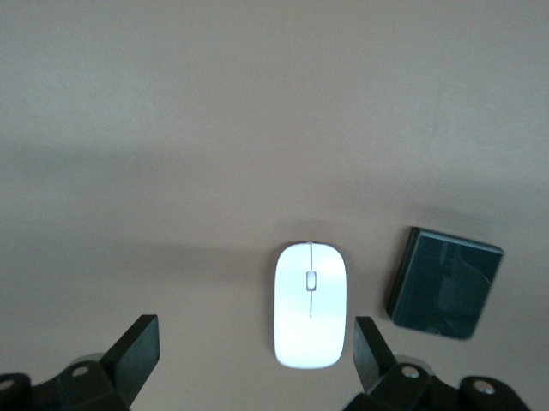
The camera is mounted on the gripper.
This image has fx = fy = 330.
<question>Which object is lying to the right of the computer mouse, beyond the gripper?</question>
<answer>A dark, glossy rectangular object</answer>
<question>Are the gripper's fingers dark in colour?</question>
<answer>Yes, the gripper's fingers are black.</answer>
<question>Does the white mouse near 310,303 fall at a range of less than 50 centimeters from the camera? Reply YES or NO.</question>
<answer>YES</answer>
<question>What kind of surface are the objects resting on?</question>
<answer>They are resting on a plain, smooth, greyish-beige surface.</answer>
